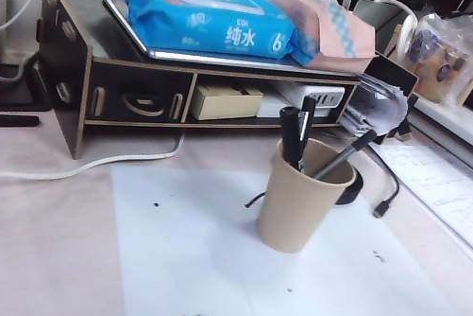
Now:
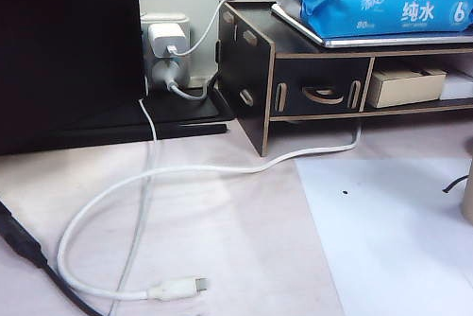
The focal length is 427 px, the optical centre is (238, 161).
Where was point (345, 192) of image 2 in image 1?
[156, 204]
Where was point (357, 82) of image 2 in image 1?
[179, 95]
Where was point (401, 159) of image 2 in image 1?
[216, 171]
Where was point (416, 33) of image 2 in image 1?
[239, 55]
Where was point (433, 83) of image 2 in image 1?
[251, 102]
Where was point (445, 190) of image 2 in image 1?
[247, 205]
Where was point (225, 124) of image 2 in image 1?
[37, 116]
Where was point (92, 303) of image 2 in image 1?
out of view
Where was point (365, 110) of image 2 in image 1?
[187, 121]
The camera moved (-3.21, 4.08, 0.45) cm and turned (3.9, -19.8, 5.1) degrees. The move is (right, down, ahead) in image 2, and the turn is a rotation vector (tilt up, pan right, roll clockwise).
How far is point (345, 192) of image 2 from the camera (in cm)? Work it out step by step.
Match in image 1: (156, 204)
Lens distortion: small
Without the rotation = (156, 204) rotated by (-3.9, 19.8, -5.1) degrees = (310, 234)
Disparity in y = 234 - 192 = 42 px
Pixels from centre = 234 - 161 = 73 px
Depth = (focal length × move down - pixels from centre × move ahead) / disparity = (427 × 4.08 - 73 × 0.45) / 42 = (1742.16 - 32.85) / 42 = 1709.31 / 42 = 40.7 cm
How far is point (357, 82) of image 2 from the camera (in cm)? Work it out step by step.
Match in image 1: (179, 95)
Lens distortion: small
Without the rotation = (179, 95) rotated by (-3.9, 19.8, -5.1) degrees = (324, 123)
Disparity in y = 123 - 82 = 41 px
Pixels from centre = 123 - 161 = -38 px
Depth = (focal length × move down - pixels from centre × move ahead) / disparity = (427 × 4.08 - (-38) × 0.45) / 41 = (1742.16 - (-17.1)) / 41 = 1759.26 / 41 = 42.9 cm
